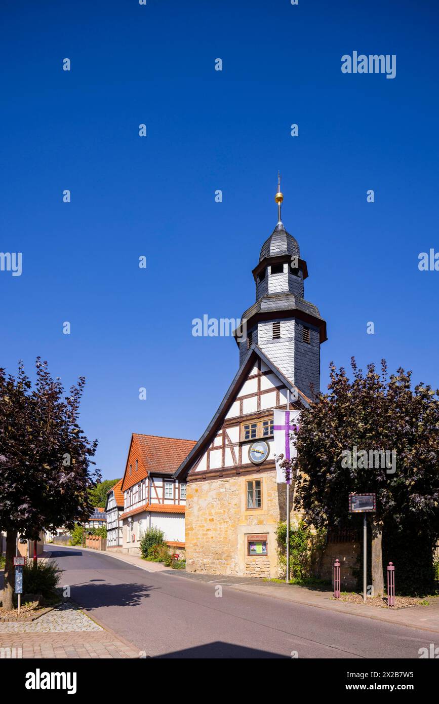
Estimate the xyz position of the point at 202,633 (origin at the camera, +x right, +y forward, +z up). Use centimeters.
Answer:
(-32, 1100, -527)

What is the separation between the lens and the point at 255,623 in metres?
12.5

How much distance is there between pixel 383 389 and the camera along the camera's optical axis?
56.6ft

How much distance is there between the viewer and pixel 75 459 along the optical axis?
13898 mm

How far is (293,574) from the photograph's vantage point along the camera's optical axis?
22453 millimetres

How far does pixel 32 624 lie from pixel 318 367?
20238mm

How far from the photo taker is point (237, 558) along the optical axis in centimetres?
2531

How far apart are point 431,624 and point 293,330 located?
17.3 m

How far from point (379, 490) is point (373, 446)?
1357 mm

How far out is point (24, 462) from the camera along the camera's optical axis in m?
12.9

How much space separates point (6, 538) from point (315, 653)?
8057mm

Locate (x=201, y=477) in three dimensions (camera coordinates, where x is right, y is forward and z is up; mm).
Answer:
(-874, 28219, -6034)

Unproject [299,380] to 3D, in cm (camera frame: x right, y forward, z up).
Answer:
(376, 2764, -132)

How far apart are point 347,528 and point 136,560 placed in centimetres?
2025

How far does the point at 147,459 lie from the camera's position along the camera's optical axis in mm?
41938

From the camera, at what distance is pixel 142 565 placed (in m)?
32.0

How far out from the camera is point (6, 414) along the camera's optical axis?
1326 cm

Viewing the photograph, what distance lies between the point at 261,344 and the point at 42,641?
67.1 feet

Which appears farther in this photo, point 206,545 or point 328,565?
point 206,545
